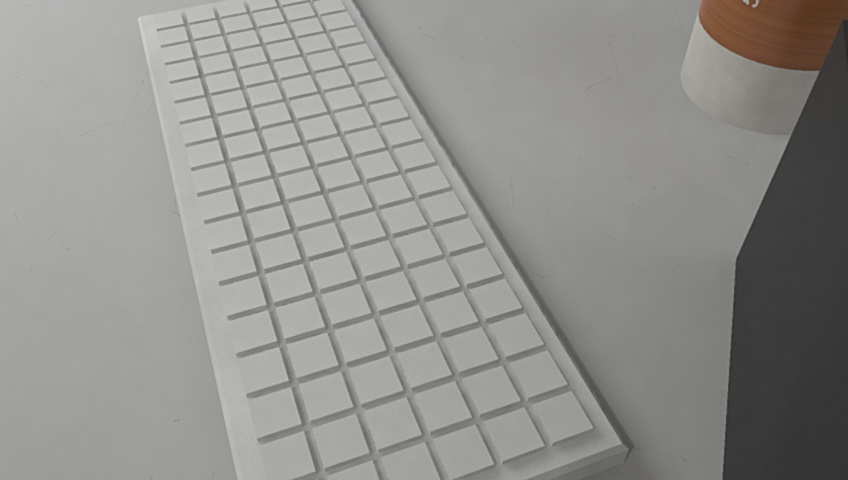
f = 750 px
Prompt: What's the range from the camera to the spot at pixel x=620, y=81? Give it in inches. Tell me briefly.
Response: I'd estimate 17.0 inches.

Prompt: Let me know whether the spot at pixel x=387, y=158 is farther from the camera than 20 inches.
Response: No.

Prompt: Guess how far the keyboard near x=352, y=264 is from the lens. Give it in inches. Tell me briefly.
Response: About 12.5 inches.

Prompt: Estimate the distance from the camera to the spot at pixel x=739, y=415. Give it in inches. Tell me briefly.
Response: Somewhere near 10.3 inches.

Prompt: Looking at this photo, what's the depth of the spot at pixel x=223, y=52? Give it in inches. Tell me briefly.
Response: About 16.8 inches.

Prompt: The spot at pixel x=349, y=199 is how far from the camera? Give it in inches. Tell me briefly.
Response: Approximately 13.4 inches.

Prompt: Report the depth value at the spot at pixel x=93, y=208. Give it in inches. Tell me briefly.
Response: That's 14.3 inches.

